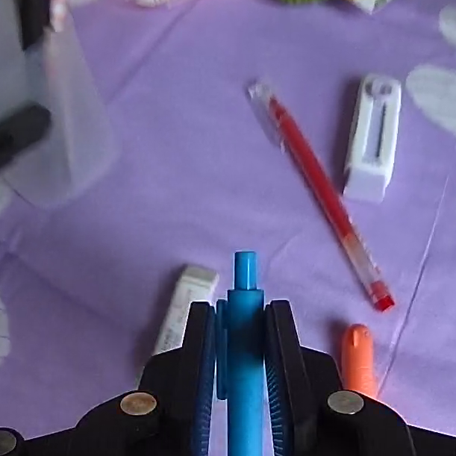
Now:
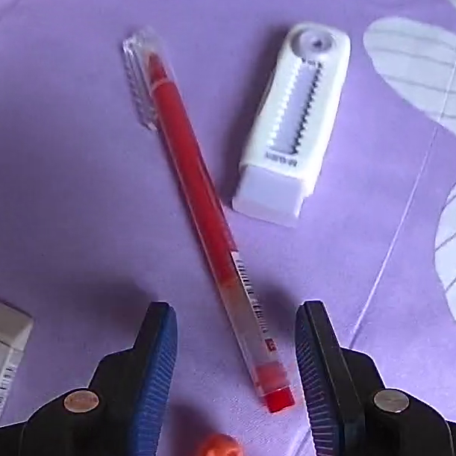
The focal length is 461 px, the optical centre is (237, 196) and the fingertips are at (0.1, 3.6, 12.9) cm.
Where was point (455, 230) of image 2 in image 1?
out of view
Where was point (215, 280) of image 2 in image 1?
[338, 237]
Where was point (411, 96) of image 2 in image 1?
[441, 120]
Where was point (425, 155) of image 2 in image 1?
[453, 157]
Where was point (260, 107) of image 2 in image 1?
[352, 132]
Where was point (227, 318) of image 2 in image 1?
[348, 258]
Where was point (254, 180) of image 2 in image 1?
[356, 176]
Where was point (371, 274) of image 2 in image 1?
[428, 228]
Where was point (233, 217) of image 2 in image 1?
[344, 199]
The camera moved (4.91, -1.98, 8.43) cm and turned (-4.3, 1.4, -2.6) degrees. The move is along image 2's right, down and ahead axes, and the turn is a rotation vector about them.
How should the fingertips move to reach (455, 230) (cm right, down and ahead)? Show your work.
Match in image 1: out of view, so can't triangulate
Estimated depth ≈ 14.2 cm
Right of the camera ≈ 7.3 cm
Down from the camera ≈ 1.2 cm
From the fingertips = (right, down, depth) - fingertips = (7.3, 1.2, 14.2) - (0.1, 3.6, 12.9) = (7.2, -2.4, 1.3) cm
Between the fingers? no
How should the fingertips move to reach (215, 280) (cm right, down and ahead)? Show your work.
Match in image 1: (338, 237)
Lens distortion: small
Without the rotation = (338, 237) rotated by (4.3, -1.4, 2.6) degrees = (325, 206)
Shift in x = 325 - 215 = 110 px
Pixels from centre = 325 - 237 = 88 px
Depth = (focal length · move right - pixels from centre · move ahead) / shift = (461 · 4.91 - 88 · 8.43) / 110 = (2263.51 - 741.84) / 110 = 1521.67 / 110 = 13.8 cm
Right of the camera = (x - centre x) · depth / focal length = (215 - 237) · 13.8 / 461 = -0.7 cm
Down from the camera = (y - centre y) · depth / focal length = (280 - 196) · 13.8 / 461 = 2.5 cm
From the fingertips = (right, down, depth) - fingertips = (-0.7, 2.5, 13.8) - (0.1, 3.6, 12.9) = (-0.8, -1.1, 0.9) cm
Between the fingers? maybe
